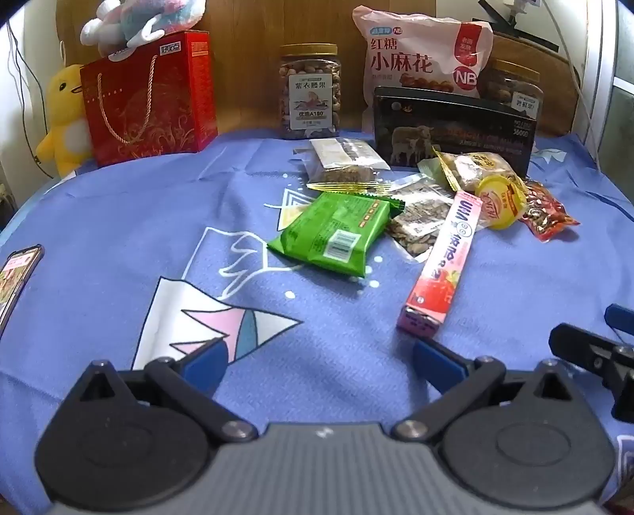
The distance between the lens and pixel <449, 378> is 10.0 cm.
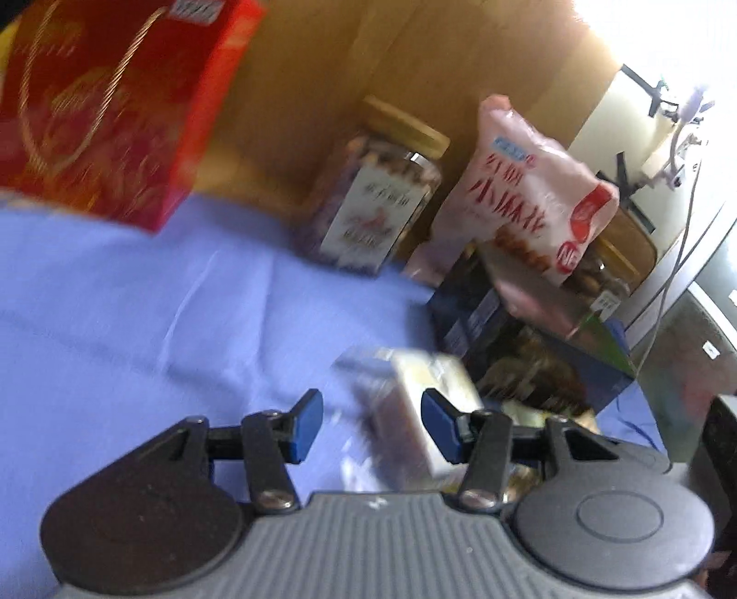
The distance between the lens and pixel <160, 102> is 16.2 cm.
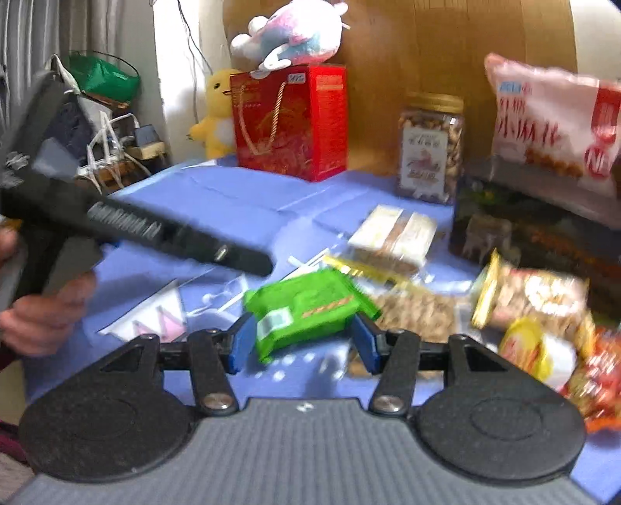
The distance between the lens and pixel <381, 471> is 3.8 cm.
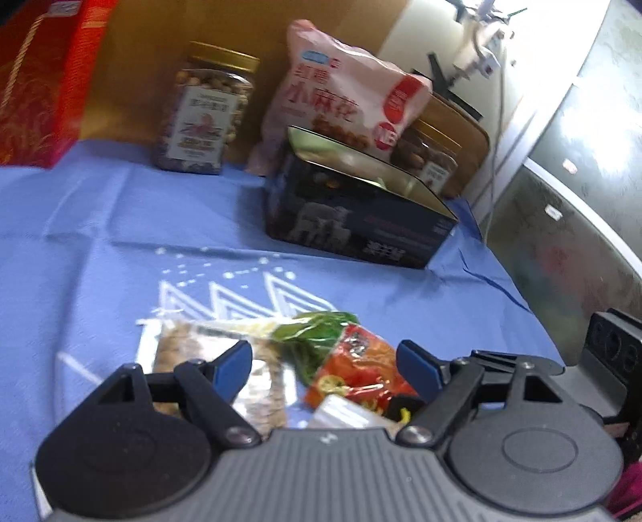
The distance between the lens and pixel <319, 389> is 16.6 cm.
